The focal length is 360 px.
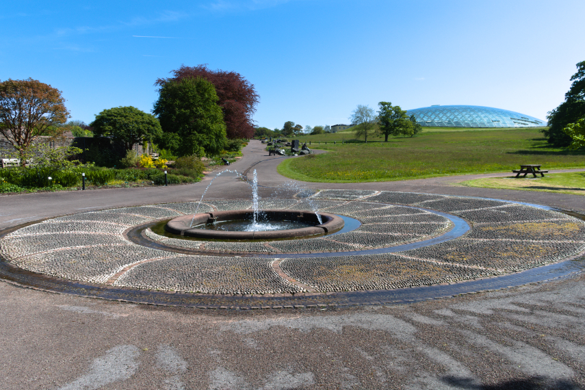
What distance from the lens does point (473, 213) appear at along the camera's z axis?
35.7ft

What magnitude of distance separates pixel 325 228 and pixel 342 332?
16.3ft

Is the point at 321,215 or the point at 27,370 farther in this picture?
the point at 321,215

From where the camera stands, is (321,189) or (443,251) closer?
(443,251)

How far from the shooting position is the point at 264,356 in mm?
3297

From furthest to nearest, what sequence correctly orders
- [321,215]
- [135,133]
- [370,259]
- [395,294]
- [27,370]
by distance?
[135,133] > [321,215] > [370,259] > [395,294] > [27,370]

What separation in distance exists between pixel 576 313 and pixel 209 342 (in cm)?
415

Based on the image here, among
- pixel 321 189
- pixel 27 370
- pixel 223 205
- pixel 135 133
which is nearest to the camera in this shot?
pixel 27 370

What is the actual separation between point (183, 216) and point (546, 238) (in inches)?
339

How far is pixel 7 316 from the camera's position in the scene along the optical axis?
425 cm

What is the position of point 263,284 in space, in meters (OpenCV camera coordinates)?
(-0.42, 1.30, 5.21)

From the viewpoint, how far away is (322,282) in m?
5.31

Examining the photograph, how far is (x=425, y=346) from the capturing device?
342 centimetres

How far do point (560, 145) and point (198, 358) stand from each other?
2615 inches

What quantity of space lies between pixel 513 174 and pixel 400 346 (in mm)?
24454

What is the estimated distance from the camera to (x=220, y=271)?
19.1 feet

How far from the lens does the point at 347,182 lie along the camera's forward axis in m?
21.0

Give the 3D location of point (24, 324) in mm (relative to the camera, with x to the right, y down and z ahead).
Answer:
(-2977, 1439, 4000)

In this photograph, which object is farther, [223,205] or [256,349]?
[223,205]

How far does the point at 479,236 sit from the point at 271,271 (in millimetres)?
5028

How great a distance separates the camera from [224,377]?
2982mm

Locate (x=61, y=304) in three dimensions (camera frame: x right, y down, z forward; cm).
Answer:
(-295, 139, 461)

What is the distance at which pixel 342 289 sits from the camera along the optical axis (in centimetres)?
503
